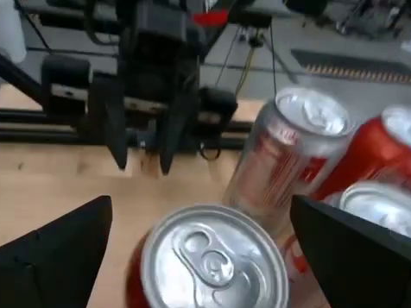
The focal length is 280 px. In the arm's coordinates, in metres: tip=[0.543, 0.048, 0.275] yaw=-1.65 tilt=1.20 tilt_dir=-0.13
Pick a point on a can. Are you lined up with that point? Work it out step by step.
Can: pixel (212, 258)
Going straight down, the gripper lands at: (190, 251)
Offset right in the picture ~ 0.010 m
Offset up in the picture ~ -0.002 m
Picture right, in the arm's axes = (cos(yaw), sin(yaw)) = (cos(-1.65), sin(-1.65)) = (-0.079, -0.997)
Picture up, in the arm's axes = (-sin(yaw), cos(yaw)) = (0.997, -0.079)
Move = offset right * picture right + offset up * picture up = 0.010 * (-0.079, -0.997) + (-0.002) * (0.997, -0.079) = (-0.003, -0.010) m
Goal = tip + move = (0.543, 0.048) + (-0.003, -0.010) = (0.540, 0.038) m
Length of the move = sqrt((-0.003)**2 + (-0.010)**2) = 0.010 m
Lined up (within 0.02 m)? 0.010 < 0.02, so yes
